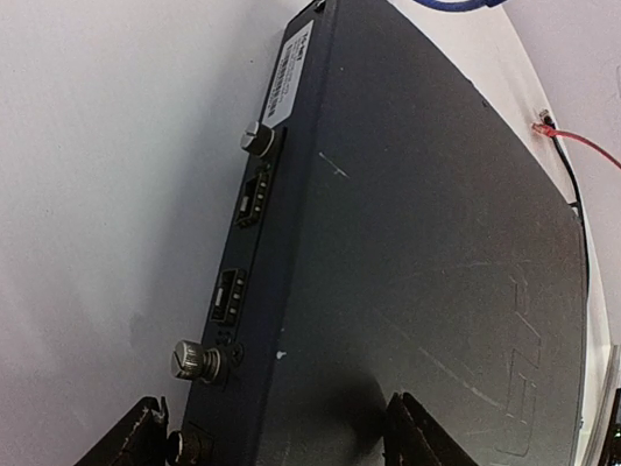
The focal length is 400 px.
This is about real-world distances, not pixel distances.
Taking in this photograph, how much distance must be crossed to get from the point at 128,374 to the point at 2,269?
0.046 meters

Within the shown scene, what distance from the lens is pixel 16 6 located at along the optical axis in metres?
0.091

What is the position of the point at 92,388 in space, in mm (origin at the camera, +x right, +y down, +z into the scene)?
(-59, 44, 93)

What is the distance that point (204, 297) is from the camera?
0.394 ft

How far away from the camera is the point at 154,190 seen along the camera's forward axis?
0.116 meters

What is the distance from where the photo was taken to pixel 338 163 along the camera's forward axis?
0.105 metres

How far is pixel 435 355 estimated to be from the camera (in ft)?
0.385

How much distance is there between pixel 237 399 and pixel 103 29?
0.407ft

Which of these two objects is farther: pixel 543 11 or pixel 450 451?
pixel 543 11

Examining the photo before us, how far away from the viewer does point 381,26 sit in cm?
13.5

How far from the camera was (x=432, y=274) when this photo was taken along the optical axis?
123mm

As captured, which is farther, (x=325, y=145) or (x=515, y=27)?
(x=515, y=27)

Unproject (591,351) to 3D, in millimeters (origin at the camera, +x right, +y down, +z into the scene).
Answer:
(370, 157, 419)

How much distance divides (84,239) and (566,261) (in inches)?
10.65

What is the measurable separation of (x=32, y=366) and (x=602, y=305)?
2.239 ft

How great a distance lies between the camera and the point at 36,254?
9.0cm

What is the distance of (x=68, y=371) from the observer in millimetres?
90

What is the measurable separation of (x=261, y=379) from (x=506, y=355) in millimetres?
120

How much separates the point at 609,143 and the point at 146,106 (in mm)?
599

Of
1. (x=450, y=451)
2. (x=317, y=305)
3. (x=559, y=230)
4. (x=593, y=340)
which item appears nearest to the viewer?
(x=450, y=451)

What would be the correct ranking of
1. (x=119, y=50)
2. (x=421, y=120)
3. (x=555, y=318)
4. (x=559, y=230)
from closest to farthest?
1. (x=119, y=50)
2. (x=421, y=120)
3. (x=555, y=318)
4. (x=559, y=230)

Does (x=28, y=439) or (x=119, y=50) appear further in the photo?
(x=119, y=50)

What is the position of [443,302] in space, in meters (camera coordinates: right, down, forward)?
(0.044, 0.023, 0.124)
